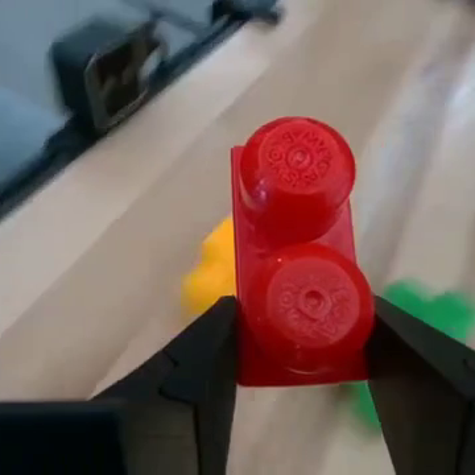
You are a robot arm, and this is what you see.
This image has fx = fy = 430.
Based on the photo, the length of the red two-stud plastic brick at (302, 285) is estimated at 59 mm.
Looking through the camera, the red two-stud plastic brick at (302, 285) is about 86 mm away.
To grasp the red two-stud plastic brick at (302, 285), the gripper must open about 28 mm.
